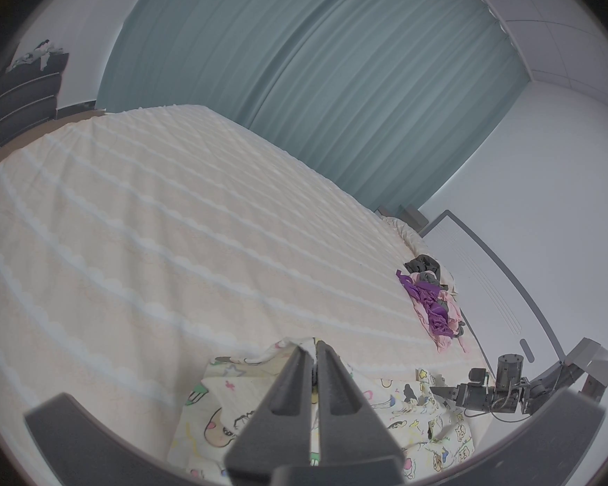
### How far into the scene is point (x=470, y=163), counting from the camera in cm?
roughly 128 centimeters

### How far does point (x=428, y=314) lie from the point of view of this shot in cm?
roughly 52 centimeters

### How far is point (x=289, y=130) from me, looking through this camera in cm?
roughly 120 centimeters

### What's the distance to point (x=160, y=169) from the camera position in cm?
roughly 30 centimeters

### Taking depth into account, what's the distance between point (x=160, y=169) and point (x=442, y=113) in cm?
roughly 191 centimeters

